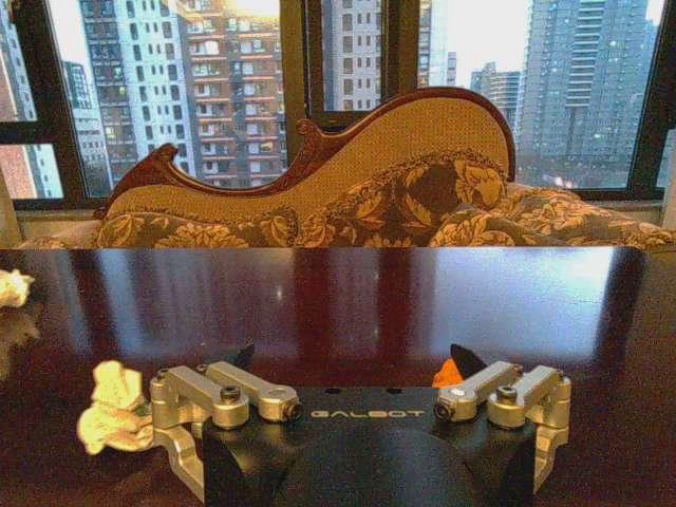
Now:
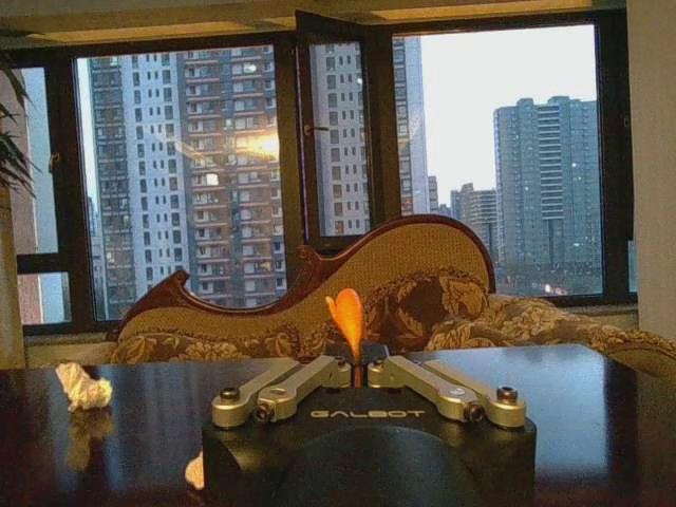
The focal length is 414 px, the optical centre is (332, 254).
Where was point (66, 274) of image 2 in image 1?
[50, 146]
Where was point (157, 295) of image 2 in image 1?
[144, 171]
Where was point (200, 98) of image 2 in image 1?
out of view
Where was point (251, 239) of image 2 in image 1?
[255, 117]
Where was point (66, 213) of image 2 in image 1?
[44, 76]
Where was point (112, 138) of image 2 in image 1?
out of view
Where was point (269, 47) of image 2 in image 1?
out of view
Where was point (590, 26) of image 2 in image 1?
out of view
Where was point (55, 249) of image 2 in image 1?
[34, 117]
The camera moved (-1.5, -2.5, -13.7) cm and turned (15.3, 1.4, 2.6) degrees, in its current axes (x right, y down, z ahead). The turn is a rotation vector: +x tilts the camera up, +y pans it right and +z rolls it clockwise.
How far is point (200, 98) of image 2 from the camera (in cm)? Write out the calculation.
Match in image 1: out of view, so can't triangulate
Depth ≈ 221.6 cm
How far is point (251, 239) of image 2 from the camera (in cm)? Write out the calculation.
Match in image 1: (255, 117)
Lens distortion: small
Without the rotation = (255, 117) rotated by (-15.3, -1.4, -2.6) degrees = (245, 235)
Shift in x = 245 − 251 = -6 px, too small to triangulate
Depth ≈ 221.9 cm
